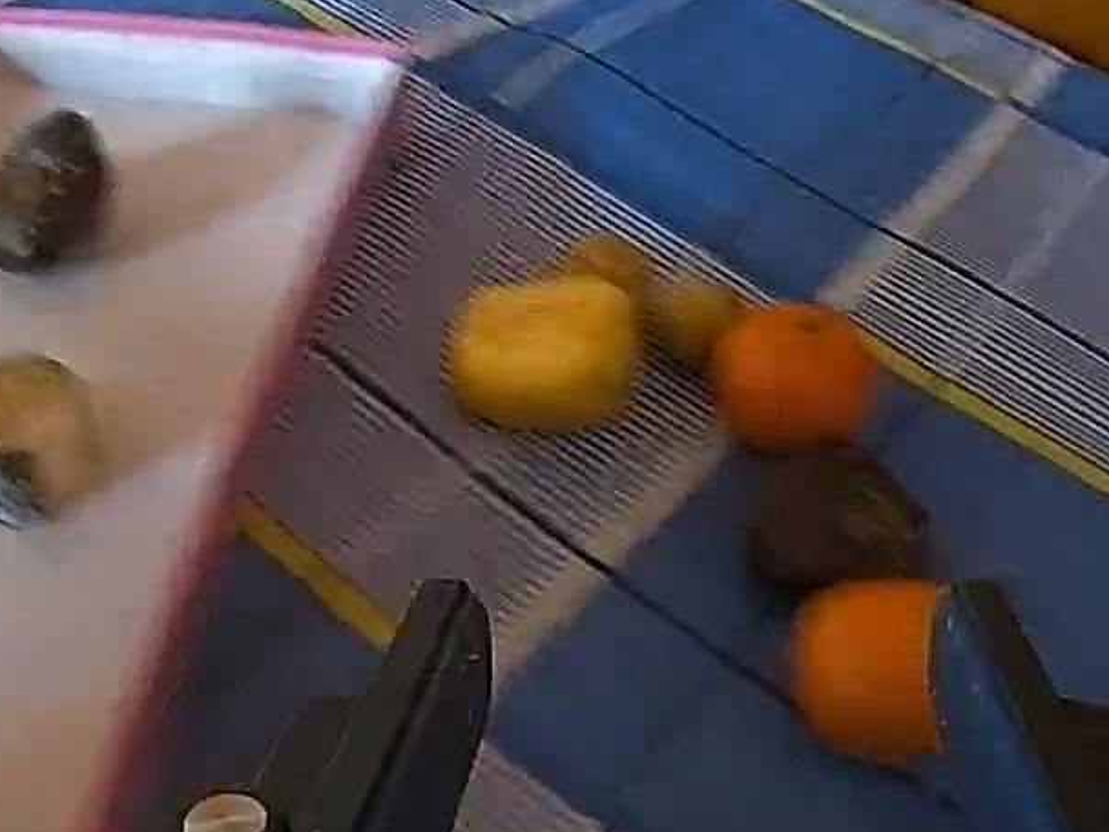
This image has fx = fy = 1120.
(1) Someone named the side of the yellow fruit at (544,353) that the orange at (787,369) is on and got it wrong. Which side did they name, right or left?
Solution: Left
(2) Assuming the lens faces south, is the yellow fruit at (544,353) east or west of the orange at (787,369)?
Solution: East
